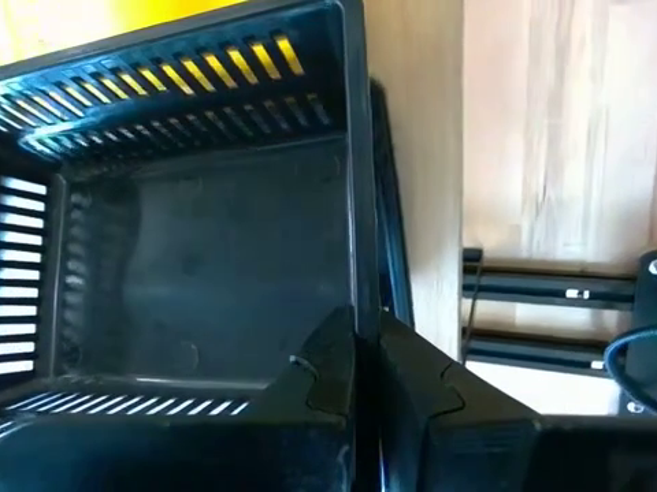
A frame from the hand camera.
[INFO] depth to the spot at [67, 287]: 8.9 inches.
[INFO] sensor-to-spot at [30, 179] distance: 8.7 inches.
[INFO] the spot at [82, 271] observed depth: 8.9 inches.
[INFO] distance from camera to the spot at [560, 41]: 11.0 inches.
[INFO] closer to viewer the spot at [17, 248] vs the spot at [560, 131]: The spot at [17, 248].
[INFO] depth at the spot at [125, 104]: 7.0 inches.
[INFO] true distance the spot at [560, 41] to the spot at [30, 179]: 12.5 inches.
[INFO] distance the spot at [125, 104] to the spot at [82, 271]: 3.8 inches.
